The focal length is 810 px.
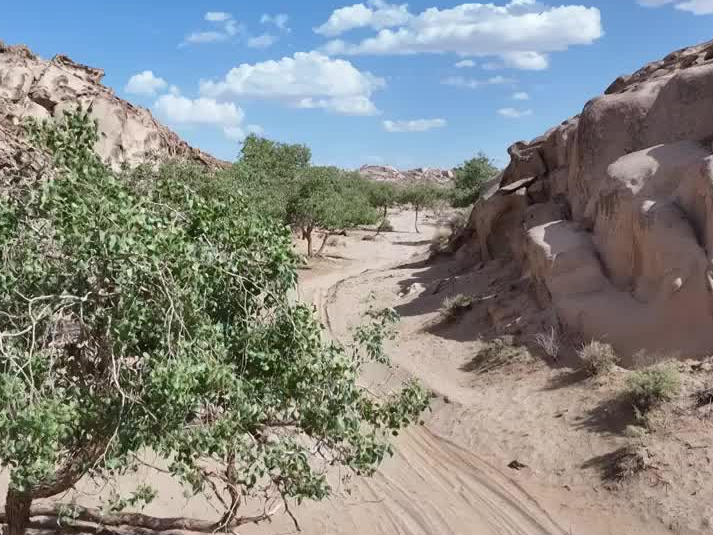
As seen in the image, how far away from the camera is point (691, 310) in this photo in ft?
47.3

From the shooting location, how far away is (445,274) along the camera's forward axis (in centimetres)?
2542

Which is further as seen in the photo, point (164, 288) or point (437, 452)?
point (437, 452)

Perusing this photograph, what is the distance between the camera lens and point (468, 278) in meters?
22.9

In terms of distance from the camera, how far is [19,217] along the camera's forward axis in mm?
5772

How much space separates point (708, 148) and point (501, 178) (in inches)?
401

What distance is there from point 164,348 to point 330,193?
34162mm

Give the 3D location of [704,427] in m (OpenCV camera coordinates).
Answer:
(5.25, 2.42, 12.32)

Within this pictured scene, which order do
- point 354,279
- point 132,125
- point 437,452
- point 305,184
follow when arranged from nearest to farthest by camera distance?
1. point 437,452
2. point 354,279
3. point 305,184
4. point 132,125

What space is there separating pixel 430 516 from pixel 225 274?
275 inches

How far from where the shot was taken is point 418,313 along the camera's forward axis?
21715mm

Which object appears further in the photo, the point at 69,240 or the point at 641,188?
the point at 641,188

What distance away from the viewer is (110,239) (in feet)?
16.5

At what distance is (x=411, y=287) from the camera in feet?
81.8

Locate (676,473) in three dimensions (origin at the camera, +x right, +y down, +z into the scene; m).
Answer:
(4.57, 2.94, 11.64)

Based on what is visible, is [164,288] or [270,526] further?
[270,526]

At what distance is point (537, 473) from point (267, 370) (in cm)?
797

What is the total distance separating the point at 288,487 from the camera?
21.9ft

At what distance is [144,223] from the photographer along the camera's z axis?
5.36m

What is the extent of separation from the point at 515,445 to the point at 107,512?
9156 mm

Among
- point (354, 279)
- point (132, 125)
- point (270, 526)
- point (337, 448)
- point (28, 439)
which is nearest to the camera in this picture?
point (28, 439)

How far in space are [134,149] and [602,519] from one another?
42824 mm

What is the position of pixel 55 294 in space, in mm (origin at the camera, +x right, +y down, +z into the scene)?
(-1993, 179, 5329)
